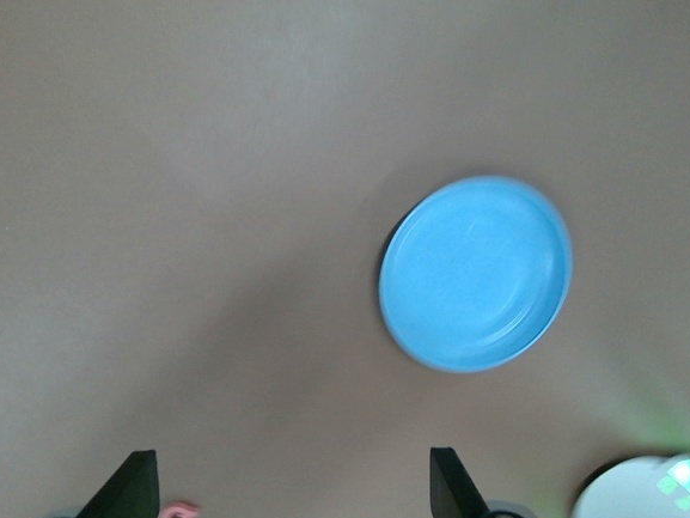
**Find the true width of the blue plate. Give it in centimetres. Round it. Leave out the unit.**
20

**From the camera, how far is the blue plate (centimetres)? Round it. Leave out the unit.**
48

